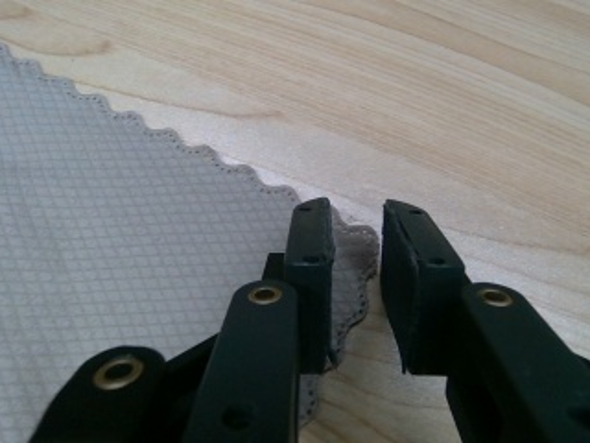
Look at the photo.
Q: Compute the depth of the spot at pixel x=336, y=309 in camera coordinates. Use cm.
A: approx. 9.6 cm
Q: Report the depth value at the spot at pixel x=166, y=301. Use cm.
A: approx. 10.3 cm
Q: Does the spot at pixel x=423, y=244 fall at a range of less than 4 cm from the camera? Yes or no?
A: no
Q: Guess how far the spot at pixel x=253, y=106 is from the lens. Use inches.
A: approx. 5.3 in
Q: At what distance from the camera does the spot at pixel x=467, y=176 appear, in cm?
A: approx. 12.4 cm
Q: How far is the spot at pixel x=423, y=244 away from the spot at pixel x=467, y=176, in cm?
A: approx. 5.9 cm
